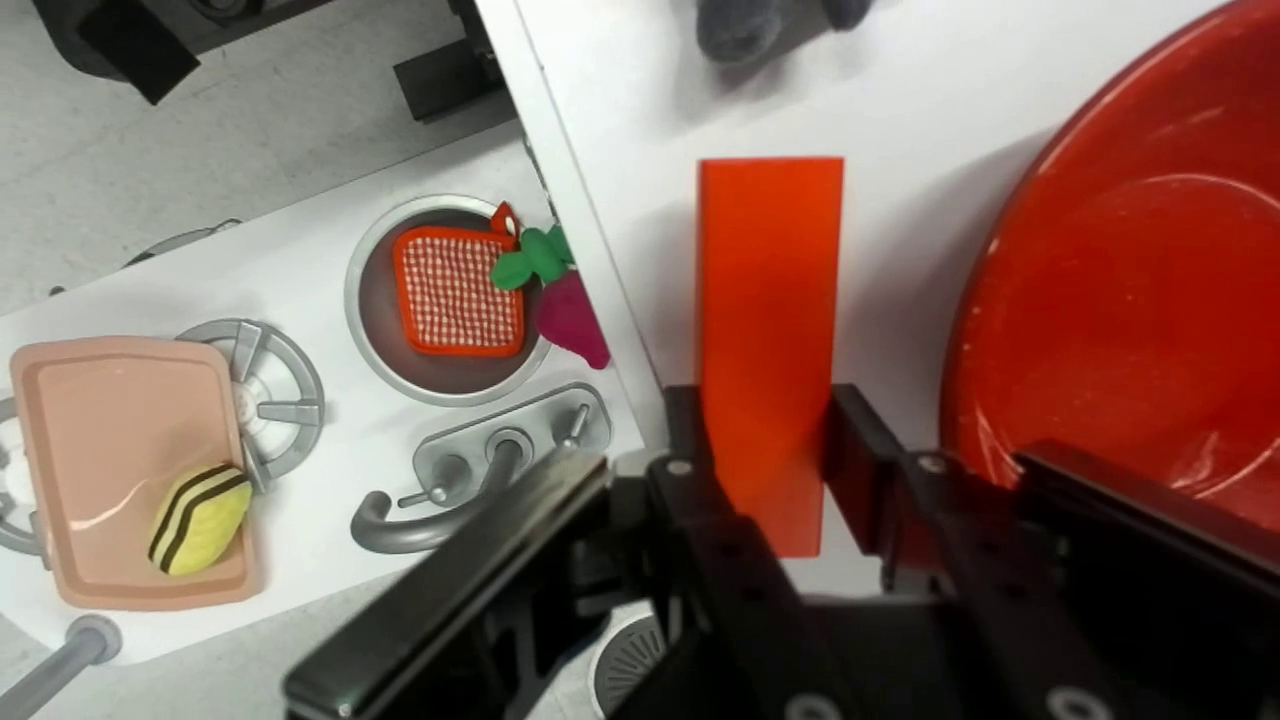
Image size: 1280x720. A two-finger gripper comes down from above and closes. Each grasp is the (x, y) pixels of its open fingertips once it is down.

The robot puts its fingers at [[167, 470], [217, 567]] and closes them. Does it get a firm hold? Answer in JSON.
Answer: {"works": true}

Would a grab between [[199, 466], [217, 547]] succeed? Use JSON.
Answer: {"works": false, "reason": "too_narrow"}

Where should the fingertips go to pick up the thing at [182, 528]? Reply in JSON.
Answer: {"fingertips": [[158, 490], [252, 533]]}

